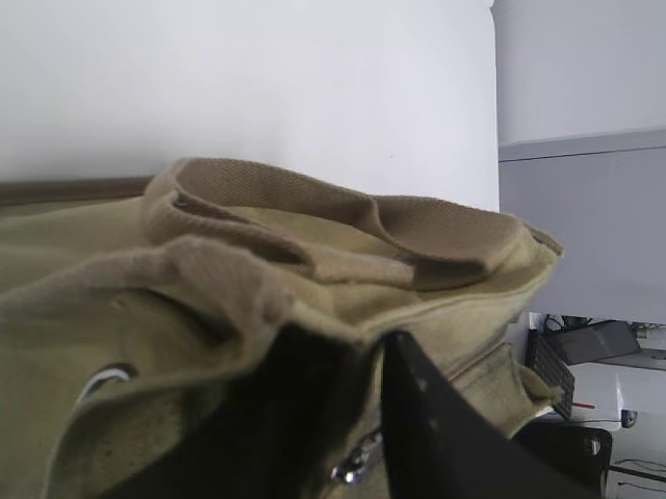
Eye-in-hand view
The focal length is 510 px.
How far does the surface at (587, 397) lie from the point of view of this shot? Approx. 146.5 centimetres
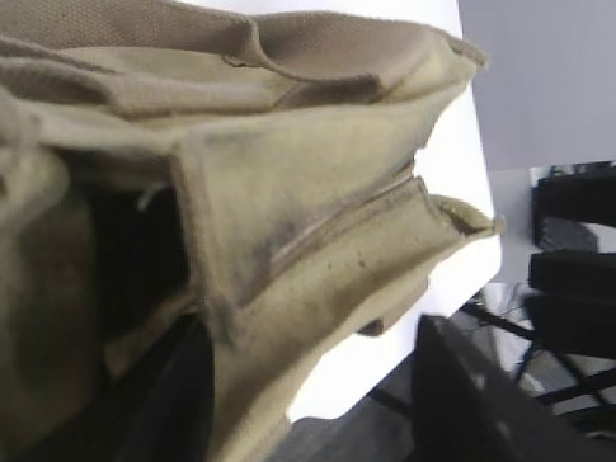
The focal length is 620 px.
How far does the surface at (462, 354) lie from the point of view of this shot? Approx. 10.1 centimetres
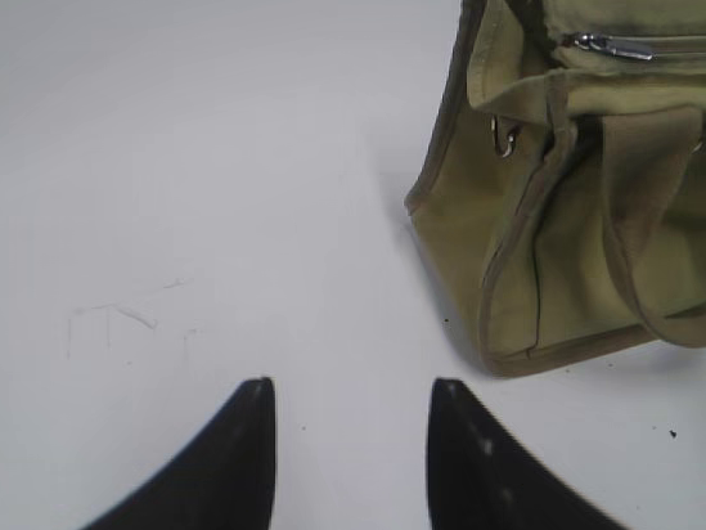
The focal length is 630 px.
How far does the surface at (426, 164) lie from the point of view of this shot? Approx. 39.4 centimetres
